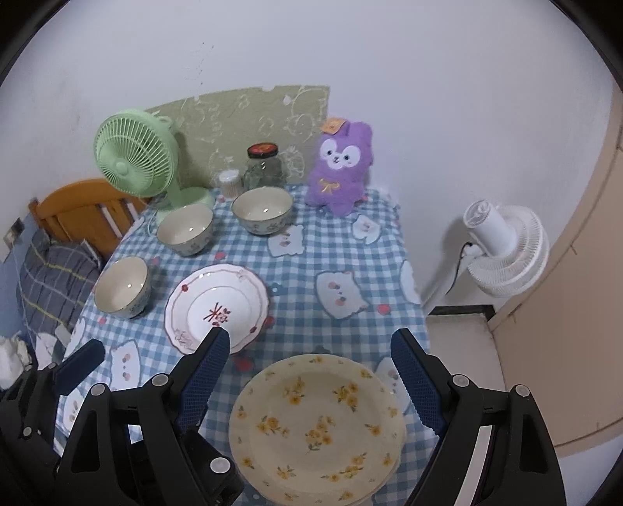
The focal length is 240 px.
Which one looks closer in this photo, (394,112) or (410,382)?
(410,382)

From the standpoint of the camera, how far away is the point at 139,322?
0.356 meters

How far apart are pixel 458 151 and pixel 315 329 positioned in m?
0.591

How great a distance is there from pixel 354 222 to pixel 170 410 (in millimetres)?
513

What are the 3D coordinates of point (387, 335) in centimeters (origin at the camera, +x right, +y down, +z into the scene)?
(12.3, 10.8, 35.7)

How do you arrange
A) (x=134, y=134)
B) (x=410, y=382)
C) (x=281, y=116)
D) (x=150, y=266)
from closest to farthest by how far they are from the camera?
(x=410, y=382) → (x=134, y=134) → (x=150, y=266) → (x=281, y=116)

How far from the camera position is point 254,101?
17.80 inches

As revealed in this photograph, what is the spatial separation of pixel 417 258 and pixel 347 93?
0.624m

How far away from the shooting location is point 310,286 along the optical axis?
1.370ft

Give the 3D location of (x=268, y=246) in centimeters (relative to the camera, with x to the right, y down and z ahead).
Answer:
(-8.6, -4.3, 48.5)

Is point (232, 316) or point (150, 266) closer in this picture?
point (232, 316)

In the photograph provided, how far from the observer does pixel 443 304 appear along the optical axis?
3.619ft

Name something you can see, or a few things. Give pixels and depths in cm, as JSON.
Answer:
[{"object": "white fan", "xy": [502, 249], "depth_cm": 49.1}]

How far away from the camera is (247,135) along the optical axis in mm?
522

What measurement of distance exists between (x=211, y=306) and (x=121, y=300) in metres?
0.197

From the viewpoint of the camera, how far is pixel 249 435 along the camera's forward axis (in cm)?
22.5

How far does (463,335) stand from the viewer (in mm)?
1097

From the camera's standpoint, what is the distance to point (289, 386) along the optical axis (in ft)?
0.916
